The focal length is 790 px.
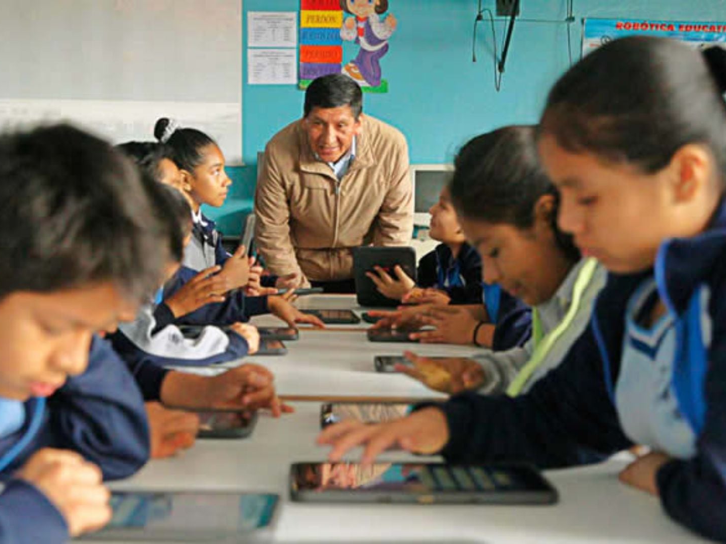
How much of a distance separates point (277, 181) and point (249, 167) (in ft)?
3.94

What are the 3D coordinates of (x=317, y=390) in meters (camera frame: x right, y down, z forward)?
(-0.07, 0.18, 1.19)

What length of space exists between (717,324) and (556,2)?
12.5 ft

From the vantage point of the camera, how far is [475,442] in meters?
0.86

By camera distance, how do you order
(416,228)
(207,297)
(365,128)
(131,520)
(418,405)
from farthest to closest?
(416,228) → (365,128) → (207,297) → (418,405) → (131,520)

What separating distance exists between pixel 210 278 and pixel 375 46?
8.69 ft

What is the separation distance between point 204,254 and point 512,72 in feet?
8.12

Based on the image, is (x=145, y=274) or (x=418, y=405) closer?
(x=145, y=274)

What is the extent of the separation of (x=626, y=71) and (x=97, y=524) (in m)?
0.59

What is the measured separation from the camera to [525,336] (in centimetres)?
141

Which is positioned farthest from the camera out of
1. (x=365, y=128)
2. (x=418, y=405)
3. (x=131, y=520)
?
(x=365, y=128)

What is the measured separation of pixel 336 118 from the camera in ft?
8.64

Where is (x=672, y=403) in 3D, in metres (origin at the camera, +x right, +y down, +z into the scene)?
(0.29, 0.12, 0.74)

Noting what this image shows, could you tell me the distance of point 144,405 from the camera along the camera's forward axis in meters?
0.92

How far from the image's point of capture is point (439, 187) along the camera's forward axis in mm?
4012

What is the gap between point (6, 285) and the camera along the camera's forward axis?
24.2 inches

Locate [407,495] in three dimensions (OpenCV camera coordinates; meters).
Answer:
(0.04, 0.20, 0.70)

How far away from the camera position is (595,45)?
13.5 ft

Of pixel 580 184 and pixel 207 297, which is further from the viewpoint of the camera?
pixel 207 297

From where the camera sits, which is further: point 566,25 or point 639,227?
point 566,25

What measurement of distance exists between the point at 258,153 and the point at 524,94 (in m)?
1.43

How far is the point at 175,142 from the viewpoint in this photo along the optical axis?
2.16 meters

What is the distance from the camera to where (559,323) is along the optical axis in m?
1.10
